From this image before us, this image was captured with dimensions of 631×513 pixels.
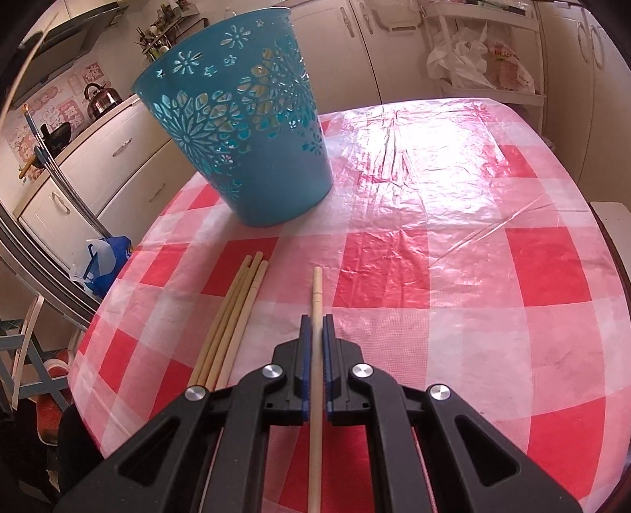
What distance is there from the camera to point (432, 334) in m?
0.107

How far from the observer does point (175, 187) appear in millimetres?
1234

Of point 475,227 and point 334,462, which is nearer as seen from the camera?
point 334,462

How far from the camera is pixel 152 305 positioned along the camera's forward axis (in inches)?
7.67

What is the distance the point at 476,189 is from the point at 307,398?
0.179 metres

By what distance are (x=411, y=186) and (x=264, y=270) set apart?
0.129 metres

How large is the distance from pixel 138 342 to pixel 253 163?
182 mm

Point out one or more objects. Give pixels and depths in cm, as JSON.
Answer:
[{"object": "teal basket", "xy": [244, 127], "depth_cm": 13.5}, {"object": "checked tablecloth", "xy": [468, 275], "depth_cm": 11.9}]

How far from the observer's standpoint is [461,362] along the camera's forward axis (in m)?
0.092

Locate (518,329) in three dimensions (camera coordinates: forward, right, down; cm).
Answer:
(8.8, 10.1, 3.6)

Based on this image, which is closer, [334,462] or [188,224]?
[334,462]

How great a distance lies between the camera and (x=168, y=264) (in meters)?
0.227

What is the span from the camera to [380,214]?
6.74 inches

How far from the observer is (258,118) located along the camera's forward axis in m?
0.135

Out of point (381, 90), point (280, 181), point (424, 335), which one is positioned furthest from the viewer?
point (381, 90)

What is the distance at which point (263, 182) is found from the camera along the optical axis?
6.72 inches

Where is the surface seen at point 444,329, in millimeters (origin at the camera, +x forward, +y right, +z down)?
(106, 64, 36)
